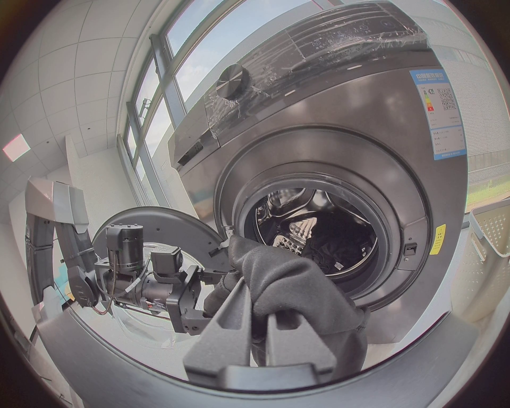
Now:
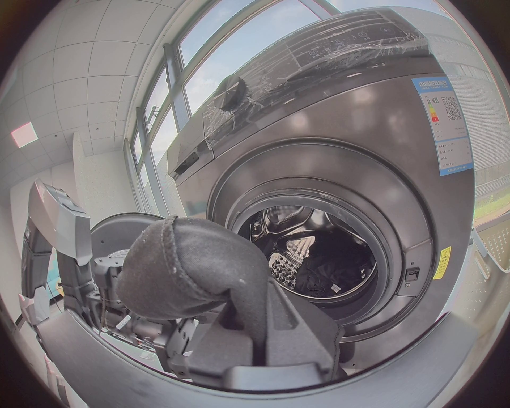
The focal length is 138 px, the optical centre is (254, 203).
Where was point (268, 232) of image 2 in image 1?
[271, 215]
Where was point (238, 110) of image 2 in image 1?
[243, 99]
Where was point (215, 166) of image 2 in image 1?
[220, 155]
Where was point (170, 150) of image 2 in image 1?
[170, 142]
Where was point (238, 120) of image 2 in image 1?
[243, 109]
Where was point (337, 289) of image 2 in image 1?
[340, 267]
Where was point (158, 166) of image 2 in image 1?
[154, 158]
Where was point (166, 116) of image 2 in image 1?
[158, 107]
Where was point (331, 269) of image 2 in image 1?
[334, 247]
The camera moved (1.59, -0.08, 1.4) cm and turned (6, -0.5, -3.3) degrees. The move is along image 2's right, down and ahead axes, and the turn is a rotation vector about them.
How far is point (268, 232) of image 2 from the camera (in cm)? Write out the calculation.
Match in image 1: (271, 215)
Lens distortion: small
Without the rotation = (271, 215) rotated by (-6, 0.5, 3.3) degrees = (271, 231)
Disparity in x = 271 − 268 = 3 px, too small to triangulate
Estimated depth ≈ 62.0 cm
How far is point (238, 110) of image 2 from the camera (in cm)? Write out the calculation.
Match in image 1: (243, 99)
Lens distortion: too large to triangulate
Estimated depth ≈ 18.1 cm
